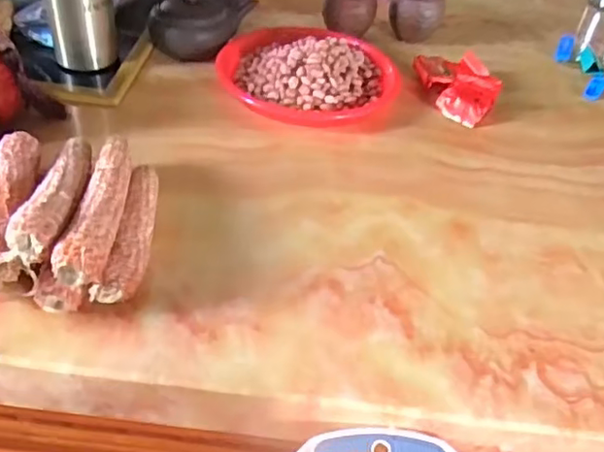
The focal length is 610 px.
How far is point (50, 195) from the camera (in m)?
0.442
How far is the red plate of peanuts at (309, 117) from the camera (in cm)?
68.3
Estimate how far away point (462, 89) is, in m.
0.675
